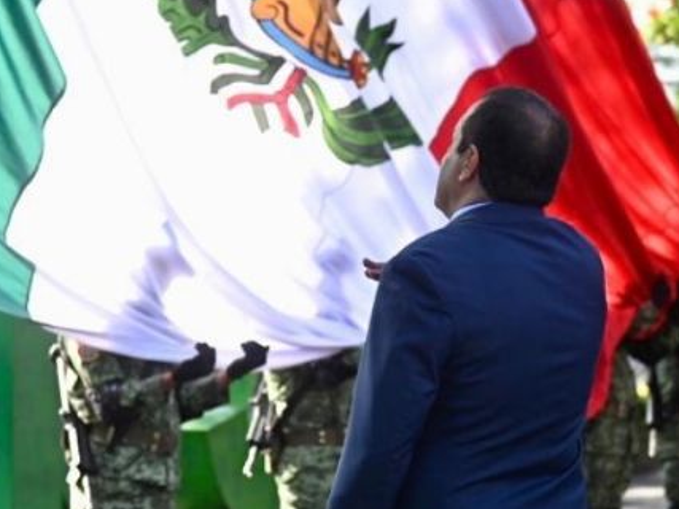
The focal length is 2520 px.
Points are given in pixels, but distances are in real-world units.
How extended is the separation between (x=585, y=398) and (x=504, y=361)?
320 millimetres

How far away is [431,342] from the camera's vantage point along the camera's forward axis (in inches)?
194

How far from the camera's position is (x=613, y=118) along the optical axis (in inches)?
393

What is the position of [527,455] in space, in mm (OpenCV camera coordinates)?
(379, 407, 5110)

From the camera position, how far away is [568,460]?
5.25 meters

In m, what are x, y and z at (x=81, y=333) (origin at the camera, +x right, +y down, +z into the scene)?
(-0.68, 0.21, 6.60)

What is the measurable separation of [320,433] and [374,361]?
5352 mm

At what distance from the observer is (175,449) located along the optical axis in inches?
365

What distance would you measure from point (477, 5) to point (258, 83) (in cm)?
164

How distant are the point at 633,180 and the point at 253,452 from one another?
6.57 ft

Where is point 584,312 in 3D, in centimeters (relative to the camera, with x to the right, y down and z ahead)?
(51, 12, 525)

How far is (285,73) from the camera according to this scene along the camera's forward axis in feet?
24.9

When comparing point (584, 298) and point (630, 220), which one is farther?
point (630, 220)

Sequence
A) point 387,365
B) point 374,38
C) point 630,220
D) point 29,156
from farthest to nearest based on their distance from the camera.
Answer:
point 630,220 > point 374,38 > point 29,156 > point 387,365

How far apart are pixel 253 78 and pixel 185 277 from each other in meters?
0.74

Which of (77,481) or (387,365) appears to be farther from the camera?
(77,481)

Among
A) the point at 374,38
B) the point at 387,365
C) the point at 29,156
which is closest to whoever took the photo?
the point at 387,365

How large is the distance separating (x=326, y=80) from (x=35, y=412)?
527cm

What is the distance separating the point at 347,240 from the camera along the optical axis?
25.4 feet

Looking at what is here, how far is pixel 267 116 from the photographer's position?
7453 millimetres

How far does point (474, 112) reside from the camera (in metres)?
5.28

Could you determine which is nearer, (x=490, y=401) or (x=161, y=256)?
(x=490, y=401)

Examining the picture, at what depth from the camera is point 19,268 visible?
6.43 m
